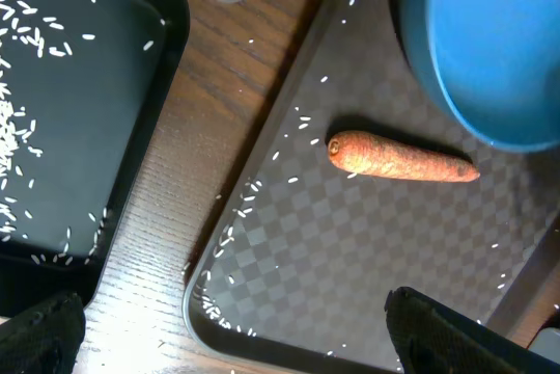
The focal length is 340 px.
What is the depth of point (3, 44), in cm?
17.1
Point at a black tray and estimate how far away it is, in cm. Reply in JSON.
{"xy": [341, 237], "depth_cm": 24.9}
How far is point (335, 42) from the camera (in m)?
0.21
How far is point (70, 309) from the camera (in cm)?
8.7
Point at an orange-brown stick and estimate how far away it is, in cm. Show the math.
Position in the image: (365, 154)
Endpoints: (400, 178), (406, 145)
Size in the image = √((406 − 400)² + (178 − 145)²) = 34 px
Actual size ≈ 2.1 cm
Distance = focal length × actual size / size in the image = 340 × 2.1 / 34 = 21.0 cm
